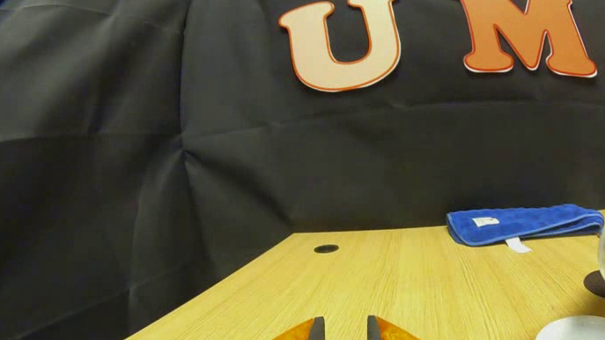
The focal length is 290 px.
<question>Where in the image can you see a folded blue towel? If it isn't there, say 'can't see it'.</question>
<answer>(522, 223)</answer>
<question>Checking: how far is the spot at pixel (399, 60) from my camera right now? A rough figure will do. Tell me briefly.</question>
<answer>58 centimeters or so.</answer>
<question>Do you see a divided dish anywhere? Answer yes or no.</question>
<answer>No</answer>
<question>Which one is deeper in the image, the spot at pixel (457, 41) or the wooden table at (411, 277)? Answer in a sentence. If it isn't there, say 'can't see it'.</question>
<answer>It would be the spot at pixel (457, 41).</answer>
